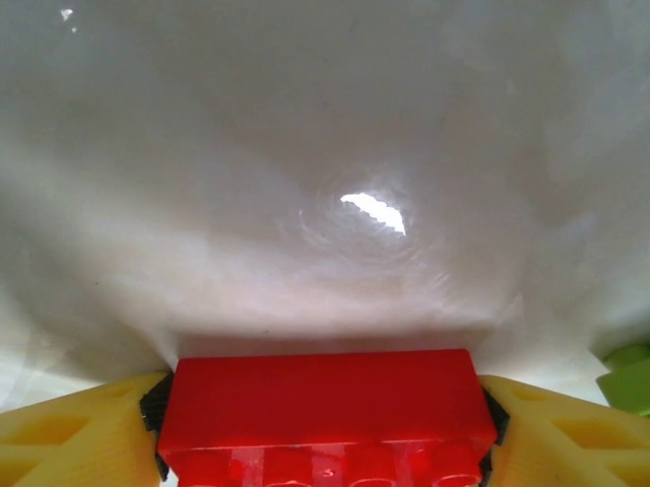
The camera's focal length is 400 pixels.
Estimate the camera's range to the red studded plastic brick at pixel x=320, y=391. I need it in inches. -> 3.2 inches
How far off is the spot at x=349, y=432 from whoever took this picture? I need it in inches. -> 3.0 inches
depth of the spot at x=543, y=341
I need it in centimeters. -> 8.6 centimeters
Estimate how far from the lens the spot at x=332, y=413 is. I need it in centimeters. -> 7.7 centimeters
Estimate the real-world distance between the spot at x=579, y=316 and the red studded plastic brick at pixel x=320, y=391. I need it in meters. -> 0.055 meters
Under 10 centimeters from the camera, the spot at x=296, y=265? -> yes
